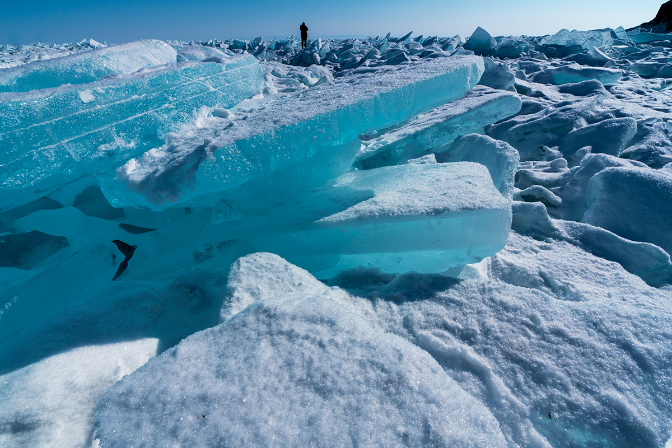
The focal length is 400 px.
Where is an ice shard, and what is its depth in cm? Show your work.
Location: (289, 136)
Edges: (111, 201), (483, 66)
Span in the image = √((483 − 111)² + (201 − 66)²) = 396 px
True span ≈ 170.0 cm
Distance from the camera = focal length × true span / span in the image = 400 × 170.0 / 396 = 171.7 cm
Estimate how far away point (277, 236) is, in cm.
174.2
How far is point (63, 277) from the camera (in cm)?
170.1
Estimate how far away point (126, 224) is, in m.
2.047
